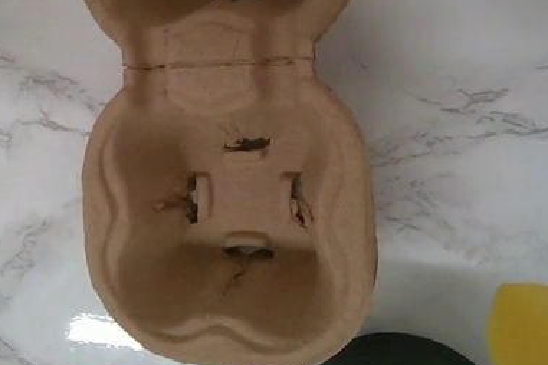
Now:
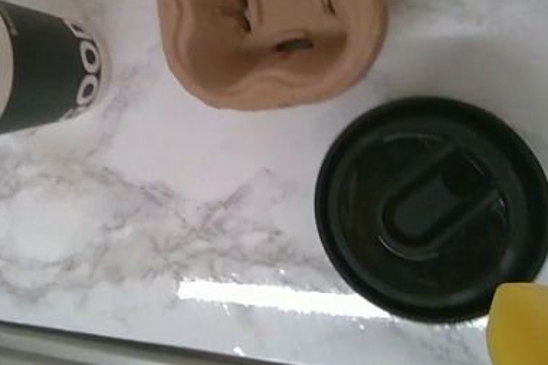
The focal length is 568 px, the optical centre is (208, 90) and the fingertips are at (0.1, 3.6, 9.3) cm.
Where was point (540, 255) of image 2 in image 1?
out of view
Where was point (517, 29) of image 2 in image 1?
[513, 273]
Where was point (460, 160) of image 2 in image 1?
out of view
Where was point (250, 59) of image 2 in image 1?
[196, 266]
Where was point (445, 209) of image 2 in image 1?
out of view
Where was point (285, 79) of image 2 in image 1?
[243, 336]
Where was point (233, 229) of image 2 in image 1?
out of view
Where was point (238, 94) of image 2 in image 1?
[180, 341]
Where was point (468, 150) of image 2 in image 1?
out of view
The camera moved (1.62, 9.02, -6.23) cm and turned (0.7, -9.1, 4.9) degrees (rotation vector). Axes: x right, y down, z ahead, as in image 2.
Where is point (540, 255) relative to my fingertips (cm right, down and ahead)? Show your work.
In image 1: out of view, so can't triangulate
Estimated depth ≈ 20.1 cm
Right of the camera ≈ 11.9 cm
Down from the camera ≈ 5.9 cm
From the fingertips = (right, down, depth) − fingertips = (11.9, 5.9, 20.1) − (0.1, 3.6, 9.3) = (11.8, 2.3, 10.8) cm
Would the fingertips close on that exact spot? no
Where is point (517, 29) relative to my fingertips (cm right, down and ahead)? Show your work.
In image 1: (513, 273)
Lens distortion: small
Without the rotation = (513, 273) rotated by (-0.7, 9.1, -4.9) degrees = (660, 267)
Shift in y = 267 − 29 = 238 px
Pixels from centre = 267 − 90 = 177 px
Depth = (focal length × move down − pixels from centre × move ahead) / shift = (568 × 9.02 − 177 × (-6.23)) / 238 = (5123.36 − (-1102.71)) / 238 = 6226.07 / 238 = 26.2 cm
Right of the camera = (x − centre x) × depth / focal length = (517 − 208) × 26.2 / 568 = 14.3 cm
Down from the camera = (y − centre y) × depth / focal length = (29 − 90) × 26.2 / 568 = -2.8 cm
From the fingertips = (right, down, depth) − fingertips = (14.3, -2.8, 26.2) − (0.1, 3.6, 9.3) = (14.2, -6.4, 16.9) cm
Would the fingertips close on that exact spot? no
